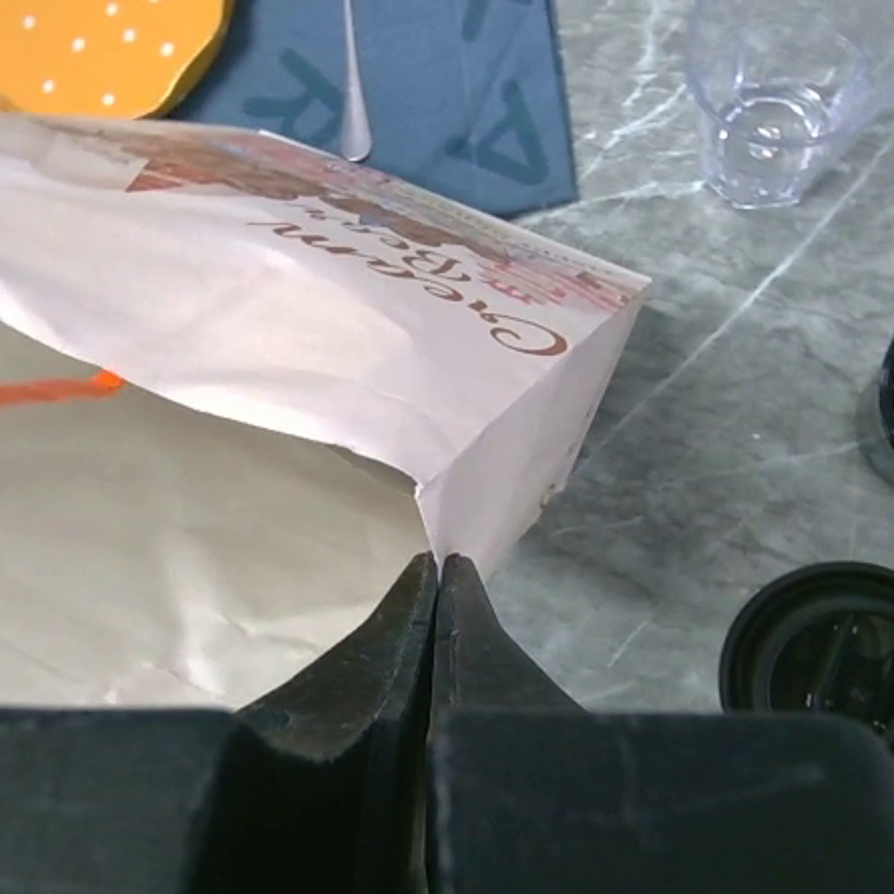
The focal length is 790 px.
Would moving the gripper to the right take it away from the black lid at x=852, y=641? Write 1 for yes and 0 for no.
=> 0
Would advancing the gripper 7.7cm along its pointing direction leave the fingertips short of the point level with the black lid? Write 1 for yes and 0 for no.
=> 0
